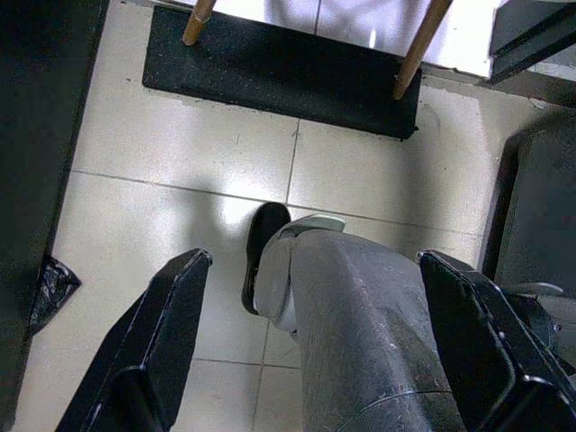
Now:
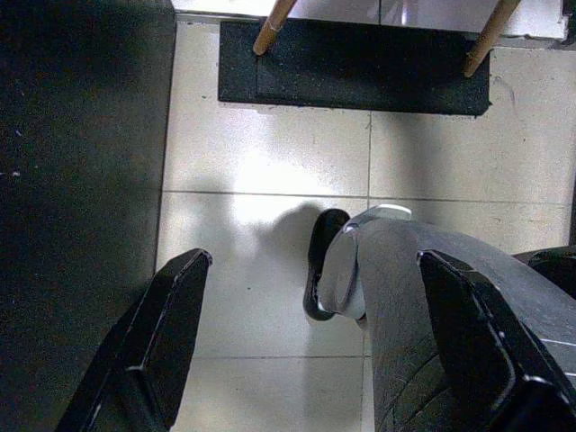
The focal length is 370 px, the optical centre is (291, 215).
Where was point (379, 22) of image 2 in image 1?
[313, 31]
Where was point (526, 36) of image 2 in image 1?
[455, 70]
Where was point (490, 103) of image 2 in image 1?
[416, 129]
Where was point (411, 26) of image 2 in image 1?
[343, 40]
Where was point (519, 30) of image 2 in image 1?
[449, 62]
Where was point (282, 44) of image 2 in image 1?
[211, 38]
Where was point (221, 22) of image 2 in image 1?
[156, 6]
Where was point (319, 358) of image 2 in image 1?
[218, 362]
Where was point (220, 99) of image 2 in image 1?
[144, 84]
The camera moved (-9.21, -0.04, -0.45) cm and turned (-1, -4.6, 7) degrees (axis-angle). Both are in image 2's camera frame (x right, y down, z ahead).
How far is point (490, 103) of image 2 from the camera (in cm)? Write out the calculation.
Same point in image 1: (416, 129)
Lens distortion: small
Without the rotation = (416, 129) rotated by (1, 4.6, -7) degrees = (438, 102)
Shift in x = 438 - 490 = -52 px
Pixels from centre = 438 - 291 = 147 px
Depth = (focal length * move right - pixels from centre * move ahead) / shift = (370 * (-9.21) - 147 * (-0.45)) / (-52) = (-3407.7 - (-66.15)) / (-52) = -3341.55 / (-52) = 64.3 cm
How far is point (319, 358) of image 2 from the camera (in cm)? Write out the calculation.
Same point in image 1: (218, 362)
Lens distortion: small
Without the rotation = (218, 362) rotated by (1, 4.6, -7) degrees = (266, 359)
Shift in x = 266 - 319 = -53 px
Pixels from centre = 266 - 291 = -25 px
Depth = (focal length * move right - pixels from centre * move ahead) / shift = (370 * (-9.21) - (-25) * (-0.45)) / (-53) = (-3407.7 - 11.25) / (-53) = -3418.95 / (-53) = 64.5 cm
